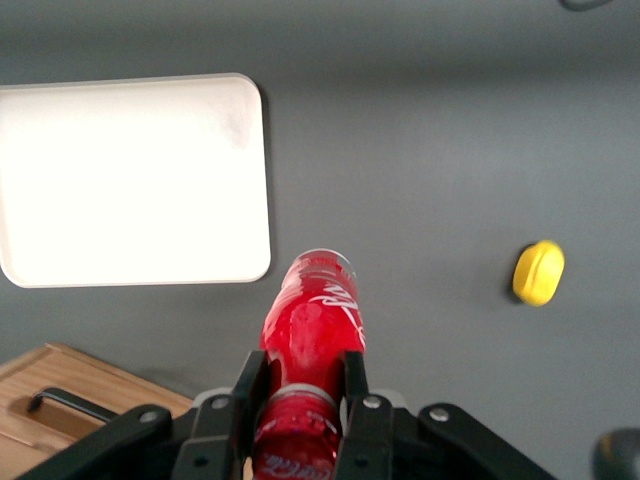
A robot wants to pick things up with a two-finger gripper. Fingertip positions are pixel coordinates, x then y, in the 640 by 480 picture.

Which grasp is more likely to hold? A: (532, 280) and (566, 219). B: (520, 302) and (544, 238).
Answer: B

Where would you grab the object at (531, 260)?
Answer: [[503, 265], [562, 276]]

